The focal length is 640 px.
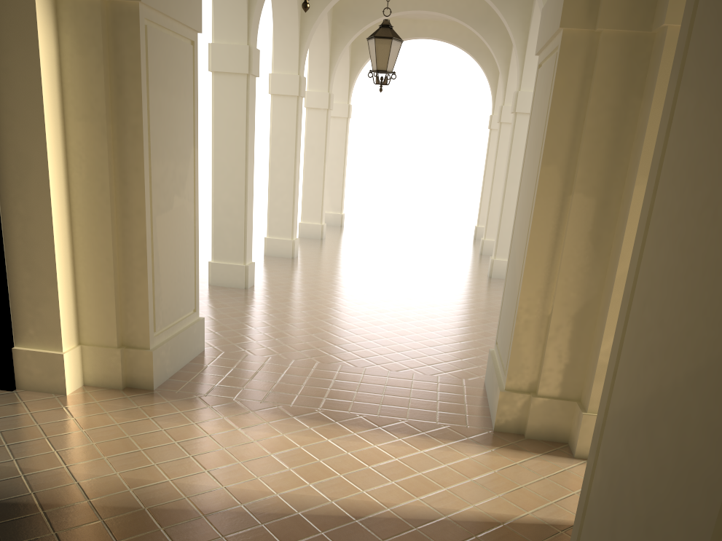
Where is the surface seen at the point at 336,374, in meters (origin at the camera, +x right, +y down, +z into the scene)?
(-0.29, 1.22, 7.43)

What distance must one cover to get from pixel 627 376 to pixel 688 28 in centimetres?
132

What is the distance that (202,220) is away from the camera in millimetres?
21520

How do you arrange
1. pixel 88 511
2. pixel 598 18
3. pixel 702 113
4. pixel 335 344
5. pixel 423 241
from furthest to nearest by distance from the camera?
pixel 423 241
pixel 335 344
pixel 598 18
pixel 88 511
pixel 702 113

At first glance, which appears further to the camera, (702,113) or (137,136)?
(137,136)

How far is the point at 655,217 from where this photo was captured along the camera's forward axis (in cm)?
255

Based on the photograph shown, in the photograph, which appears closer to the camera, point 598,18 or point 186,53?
point 598,18

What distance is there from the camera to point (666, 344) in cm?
221

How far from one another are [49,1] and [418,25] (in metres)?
17.3

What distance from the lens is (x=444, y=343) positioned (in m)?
9.14

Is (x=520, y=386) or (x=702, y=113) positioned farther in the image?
(x=520, y=386)

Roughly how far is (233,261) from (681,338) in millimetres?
10143

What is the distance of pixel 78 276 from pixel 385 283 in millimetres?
7624

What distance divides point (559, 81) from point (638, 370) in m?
3.77

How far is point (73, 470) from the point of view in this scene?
4764 mm

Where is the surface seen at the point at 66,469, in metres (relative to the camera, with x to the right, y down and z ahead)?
(-2.28, 1.53, 4.77)

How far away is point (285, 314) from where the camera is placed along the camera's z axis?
1004 centimetres

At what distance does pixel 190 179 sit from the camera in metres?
7.34

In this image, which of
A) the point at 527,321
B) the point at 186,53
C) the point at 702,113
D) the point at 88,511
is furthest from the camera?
the point at 186,53

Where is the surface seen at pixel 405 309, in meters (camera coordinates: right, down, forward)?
(0.77, 0.68, 11.04)

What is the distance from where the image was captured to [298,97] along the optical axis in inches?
587

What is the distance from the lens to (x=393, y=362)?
26.5ft

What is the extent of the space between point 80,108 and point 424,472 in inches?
176
